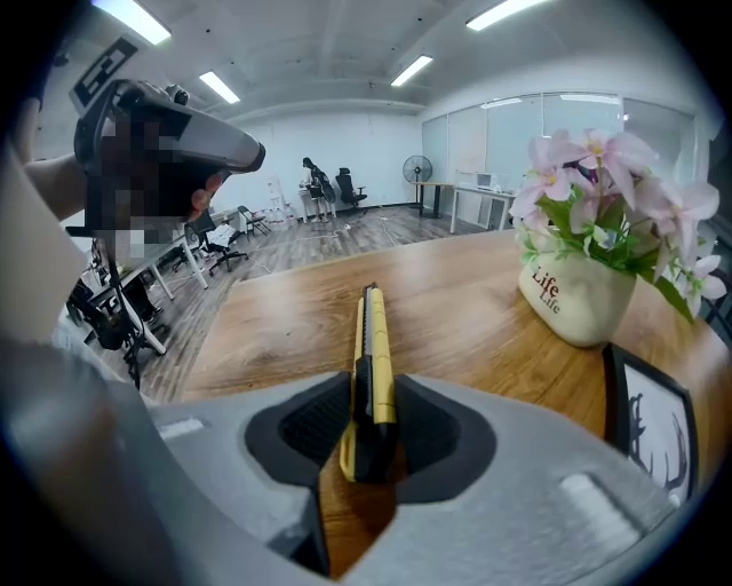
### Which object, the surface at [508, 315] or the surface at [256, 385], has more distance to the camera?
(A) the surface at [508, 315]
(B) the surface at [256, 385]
(A)

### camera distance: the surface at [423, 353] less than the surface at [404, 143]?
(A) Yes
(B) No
(A)

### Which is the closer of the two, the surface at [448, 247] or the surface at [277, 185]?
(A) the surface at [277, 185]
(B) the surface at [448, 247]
(B)

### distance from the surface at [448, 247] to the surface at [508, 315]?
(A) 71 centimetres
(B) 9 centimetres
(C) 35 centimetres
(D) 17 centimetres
(D)

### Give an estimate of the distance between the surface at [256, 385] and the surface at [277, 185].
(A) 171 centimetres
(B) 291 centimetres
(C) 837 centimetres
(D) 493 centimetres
(D)

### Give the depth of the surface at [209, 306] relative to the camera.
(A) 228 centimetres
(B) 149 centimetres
(B)

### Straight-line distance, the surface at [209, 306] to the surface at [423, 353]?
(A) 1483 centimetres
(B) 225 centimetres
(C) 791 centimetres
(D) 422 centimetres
(B)

